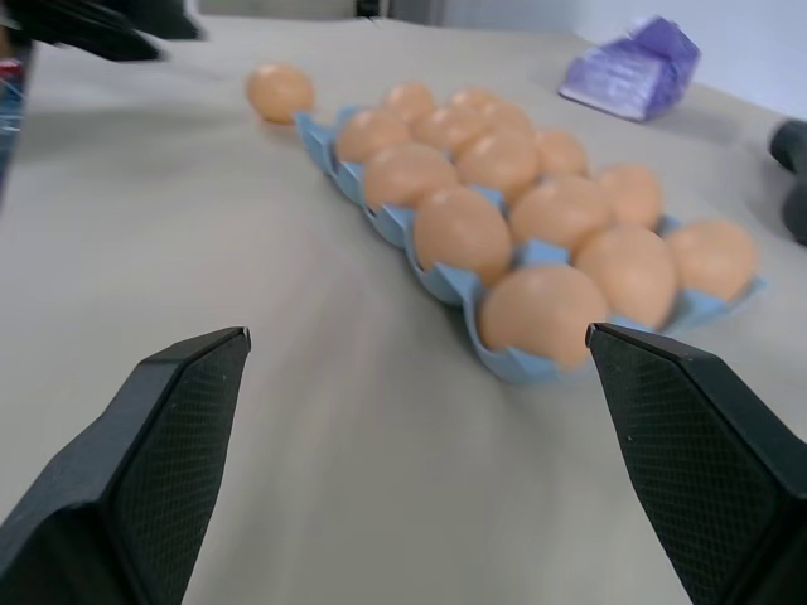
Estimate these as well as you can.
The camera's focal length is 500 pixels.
A grasp on the purple tissue pack at (x=634, y=76) requires a jaw opening of about 8.9 cm.
Measured along its longest side, the purple tissue pack at (x=634, y=76) is about 13.9 cm.
The purple tissue pack at (x=634, y=76) lies at a distance from the egg carton at (x=455, y=286) of about 45.1 cm.
Of the two, the egg carton at (x=455, y=286) and the purple tissue pack at (x=634, y=76), the farther is the purple tissue pack.
